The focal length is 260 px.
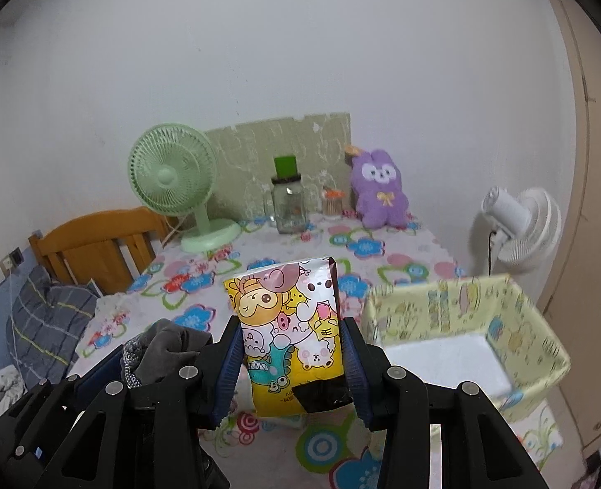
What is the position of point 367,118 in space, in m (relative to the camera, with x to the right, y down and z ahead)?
(0.185, -0.348, 0.628)

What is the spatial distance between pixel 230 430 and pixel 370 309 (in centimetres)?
19.9

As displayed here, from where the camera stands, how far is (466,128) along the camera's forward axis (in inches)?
24.14

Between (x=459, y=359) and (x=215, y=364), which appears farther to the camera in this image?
(x=459, y=359)

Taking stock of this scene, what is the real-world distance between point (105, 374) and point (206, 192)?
0.482 metres

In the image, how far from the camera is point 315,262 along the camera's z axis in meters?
0.112

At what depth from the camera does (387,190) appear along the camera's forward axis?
59.3cm

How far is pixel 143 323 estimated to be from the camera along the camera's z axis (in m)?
0.378

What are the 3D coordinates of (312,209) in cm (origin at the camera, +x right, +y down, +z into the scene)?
(3.5, -10.3, 75.1)

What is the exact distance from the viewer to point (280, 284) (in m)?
0.108

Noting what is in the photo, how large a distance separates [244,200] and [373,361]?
0.707 m

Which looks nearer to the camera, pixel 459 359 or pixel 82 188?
pixel 459 359

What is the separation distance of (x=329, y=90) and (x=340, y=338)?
0.672 meters

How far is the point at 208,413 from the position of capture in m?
0.060

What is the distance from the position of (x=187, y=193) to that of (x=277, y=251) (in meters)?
0.237

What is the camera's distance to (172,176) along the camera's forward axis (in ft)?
1.548

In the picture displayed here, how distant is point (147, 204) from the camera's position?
1.703 ft

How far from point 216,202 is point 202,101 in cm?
31.1

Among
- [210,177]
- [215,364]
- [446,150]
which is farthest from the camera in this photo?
[446,150]

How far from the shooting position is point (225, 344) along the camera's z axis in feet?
0.297

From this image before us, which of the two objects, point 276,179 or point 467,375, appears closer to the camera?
point 467,375

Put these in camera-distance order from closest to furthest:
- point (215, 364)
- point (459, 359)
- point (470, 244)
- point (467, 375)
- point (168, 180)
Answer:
1. point (215, 364)
2. point (467, 375)
3. point (459, 359)
4. point (168, 180)
5. point (470, 244)

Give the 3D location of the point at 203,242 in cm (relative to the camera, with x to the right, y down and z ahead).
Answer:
(-24.5, -0.7, 61.1)
